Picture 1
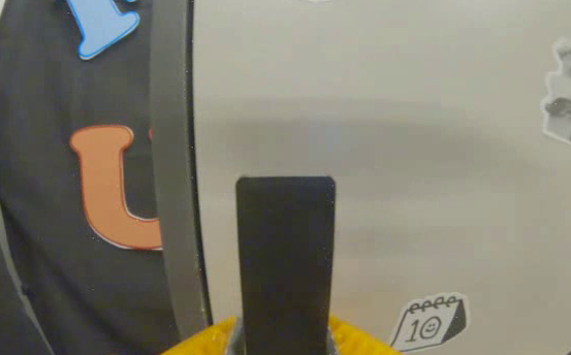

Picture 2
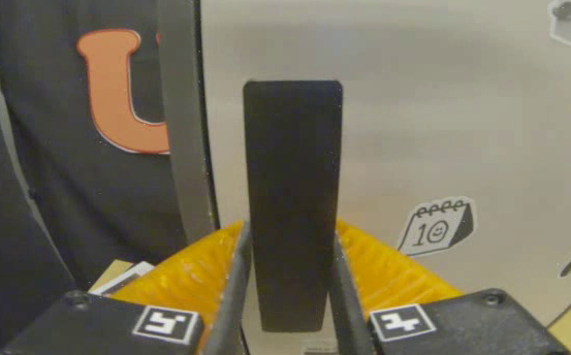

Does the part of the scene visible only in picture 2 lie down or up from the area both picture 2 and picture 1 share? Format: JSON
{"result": "down"}
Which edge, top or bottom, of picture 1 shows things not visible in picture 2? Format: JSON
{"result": "top"}
